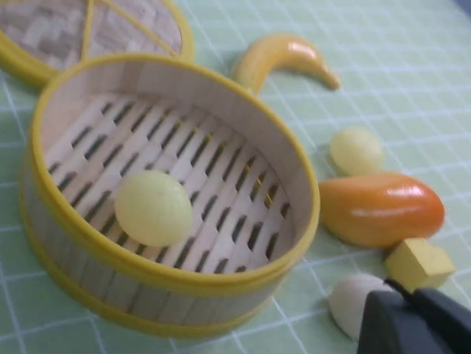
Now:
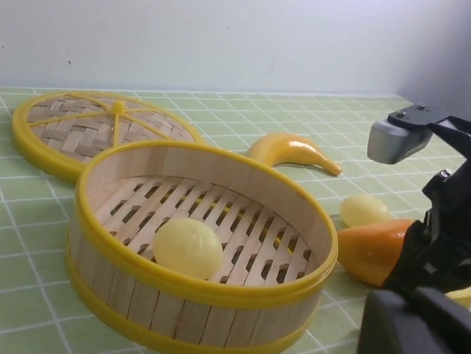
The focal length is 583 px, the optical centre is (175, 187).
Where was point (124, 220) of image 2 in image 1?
[87, 156]
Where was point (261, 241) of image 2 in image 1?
[238, 190]
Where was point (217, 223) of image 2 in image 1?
[192, 163]
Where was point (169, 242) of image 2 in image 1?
[133, 204]
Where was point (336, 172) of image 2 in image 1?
[335, 87]
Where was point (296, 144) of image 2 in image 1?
[296, 48]
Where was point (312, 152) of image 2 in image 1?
[312, 59]
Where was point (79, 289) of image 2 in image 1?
[31, 239]
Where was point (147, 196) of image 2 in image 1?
[117, 120]
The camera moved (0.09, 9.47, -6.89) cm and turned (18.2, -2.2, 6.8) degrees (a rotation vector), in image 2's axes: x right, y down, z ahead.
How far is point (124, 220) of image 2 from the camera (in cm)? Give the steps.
Same point in image 1: (87, 156)
Lens distortion: small
With the camera's turn undone = (87, 156) rotated by (-18.2, 2.2, -6.8) degrees = (115, 354)
Parallax in y = 354 - 220 = 134 px
Pixels from centre = 354 - 187 = 167 px
Depth = (focal length * move down - pixels from centre * move ahead) / parallax = (583 * 9.47 - 167 * (-6.89)) / 134 = (5521.01 - (-1150.63)) / 134 = 6671.64 / 134 = 49.8 cm
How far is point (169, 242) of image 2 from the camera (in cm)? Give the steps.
Same point in image 1: (133, 204)
Lens distortion: small
With the camera's turn undone = (133, 204) rotated by (-18.2, 2.2, -6.8) degrees = (168, 401)
Parallax in y = 401 - 242 = 159 px
Pixels from centre = 401 - 187 = 214 px
Depth = (focal length * move down - pixels from centre * move ahead) / parallax = (583 * 9.47 - 214 * (-6.89)) / 159 = (5521.01 - (-1474.46)) / 159 = 6995.47 / 159 = 44.0 cm
